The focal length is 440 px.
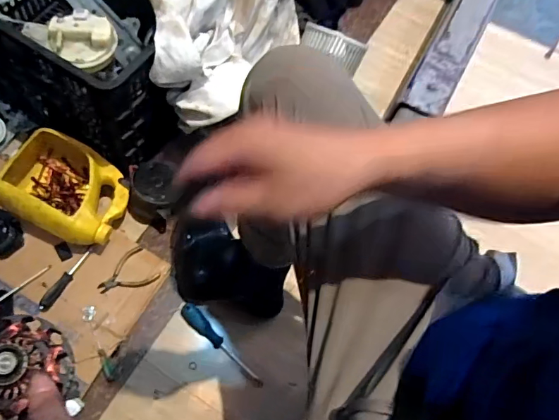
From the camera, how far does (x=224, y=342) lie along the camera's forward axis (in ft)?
2.59

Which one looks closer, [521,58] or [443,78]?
[443,78]

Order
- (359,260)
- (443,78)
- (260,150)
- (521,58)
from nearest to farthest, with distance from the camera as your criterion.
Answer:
(260,150), (359,260), (443,78), (521,58)

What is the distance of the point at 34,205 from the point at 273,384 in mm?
538

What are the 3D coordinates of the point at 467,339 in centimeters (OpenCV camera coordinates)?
(15.3, 11.1, 39.6)

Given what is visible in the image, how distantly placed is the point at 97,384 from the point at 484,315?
0.61m

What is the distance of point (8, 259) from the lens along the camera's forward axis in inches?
30.31

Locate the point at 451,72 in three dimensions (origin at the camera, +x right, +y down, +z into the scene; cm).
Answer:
(34.9, -28.4, 106.2)

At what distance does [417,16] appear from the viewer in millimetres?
1343

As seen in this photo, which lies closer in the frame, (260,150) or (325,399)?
(260,150)

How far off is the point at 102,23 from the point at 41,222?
1.196 feet

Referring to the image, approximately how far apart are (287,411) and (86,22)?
75.3 centimetres

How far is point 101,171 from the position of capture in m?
0.83

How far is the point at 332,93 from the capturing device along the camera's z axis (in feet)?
1.59

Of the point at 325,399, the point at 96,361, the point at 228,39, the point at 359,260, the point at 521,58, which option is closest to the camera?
the point at 325,399

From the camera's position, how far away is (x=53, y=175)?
85.2 cm

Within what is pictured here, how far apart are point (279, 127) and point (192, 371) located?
1.969 feet

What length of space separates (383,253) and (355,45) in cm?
65.0

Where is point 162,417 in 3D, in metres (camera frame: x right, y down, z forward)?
(-0.204, 0.364, 0.712)

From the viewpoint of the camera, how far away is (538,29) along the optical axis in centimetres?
136.1

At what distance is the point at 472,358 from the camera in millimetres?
379

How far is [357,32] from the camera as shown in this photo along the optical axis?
1.27 m
